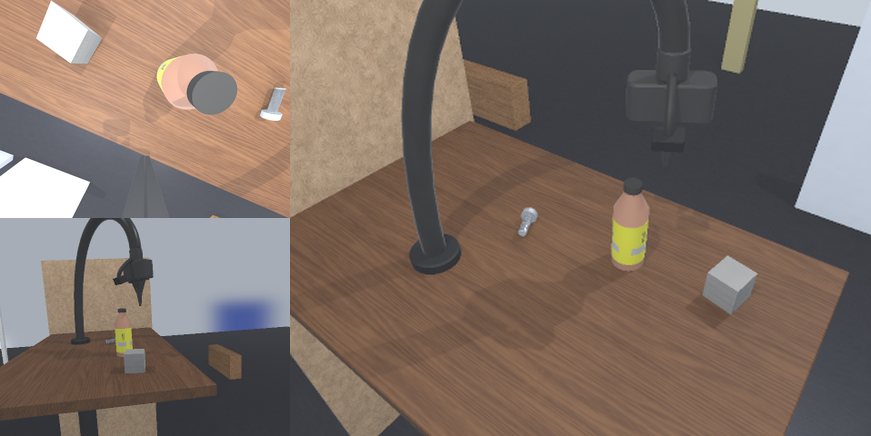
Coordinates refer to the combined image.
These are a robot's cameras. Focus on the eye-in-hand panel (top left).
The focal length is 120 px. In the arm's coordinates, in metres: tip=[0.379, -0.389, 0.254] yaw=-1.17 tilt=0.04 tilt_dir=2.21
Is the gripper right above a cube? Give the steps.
Cube: pixel (67, 35)
Going straight down, the gripper lands at: (147, 99)
Error right in the image ≈ -0.114 m
Error up in the image ≈ 0.109 m
Image right, in the arm's axes = (cos(yaw), sin(yaw)) = (cos(-1.17), sin(-1.17)) = (0.390, -0.921)
Image up, in the arm's axes = (-sin(yaw), cos(yaw)) = (0.921, 0.390)
Move = error right × image right + error up × image up = -0.114 × (0.390, -0.921) + 0.109 × (0.921, 0.390) = (0.056, 0.148) m
New position = tip + move = (0.379, -0.389) + (0.056, 0.148) = (0.435, -0.241) m
Distance to move = √(0.056² + 0.148²) = 0.158 m
Lined up (within 0.02 m)? 0.158 ≥ 0.02, so no
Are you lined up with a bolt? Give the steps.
Bolt: pixel (274, 106)
Going straight down, the gripper lands at: (147, 99)
Error right in the image ≈ 0.246 m
Error up in the image ≈ -0.006 m
Image right, in the arm's axes = (cos(yaw), sin(yaw)) = (cos(-1.17), sin(-1.17)) = (0.390, -0.921)
Image up, in the arm's axes = (-sin(yaw), cos(yaw)) = (0.921, 0.390)
Move = error right × image right + error up × image up = 0.246 × (0.390, -0.921) + (-0.006) × (0.921, 0.390) = (0.090, -0.229) m
New position = tip + move = (0.379, -0.389) + (0.090, -0.229) = (0.469, -0.618) m
Distance to move = √(0.090² + (-0.229)²) = 0.246 m
Lined up (within 0.02 m)? 0.246 ≥ 0.02, so no
